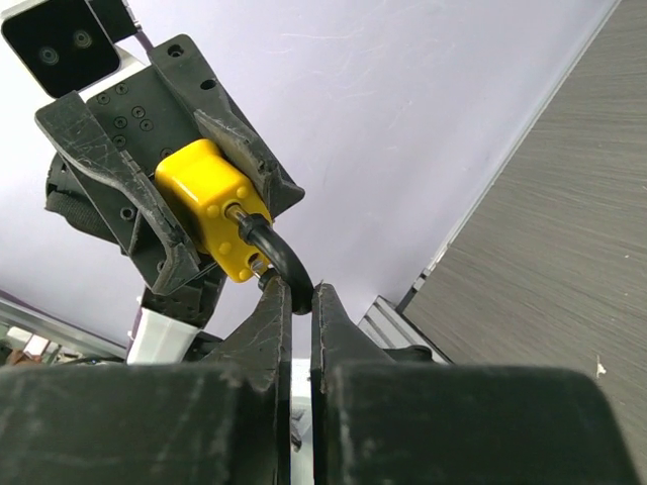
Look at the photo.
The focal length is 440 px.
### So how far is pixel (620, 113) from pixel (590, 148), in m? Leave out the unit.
0.055

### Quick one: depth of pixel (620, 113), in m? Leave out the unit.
0.577

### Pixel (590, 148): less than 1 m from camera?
Yep

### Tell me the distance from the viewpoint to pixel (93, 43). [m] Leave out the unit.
0.220

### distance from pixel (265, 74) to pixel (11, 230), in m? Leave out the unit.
0.425

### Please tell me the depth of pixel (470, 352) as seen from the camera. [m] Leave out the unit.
0.580

